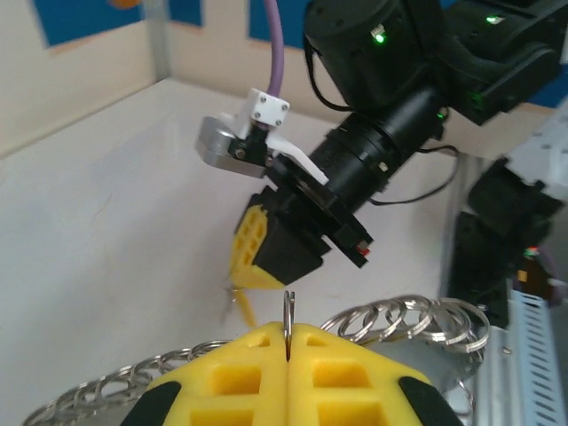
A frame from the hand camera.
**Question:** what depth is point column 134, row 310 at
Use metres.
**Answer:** about 0.390 metres

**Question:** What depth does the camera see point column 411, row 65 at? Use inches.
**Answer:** about 8.3 inches

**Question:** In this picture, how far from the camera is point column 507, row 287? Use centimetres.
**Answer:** about 45.3 centimetres

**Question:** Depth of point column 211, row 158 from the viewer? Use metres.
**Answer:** about 0.205 metres

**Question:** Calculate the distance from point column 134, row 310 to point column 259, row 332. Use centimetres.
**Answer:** about 35.5 centimetres

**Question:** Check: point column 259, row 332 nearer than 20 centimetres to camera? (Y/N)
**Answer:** Y

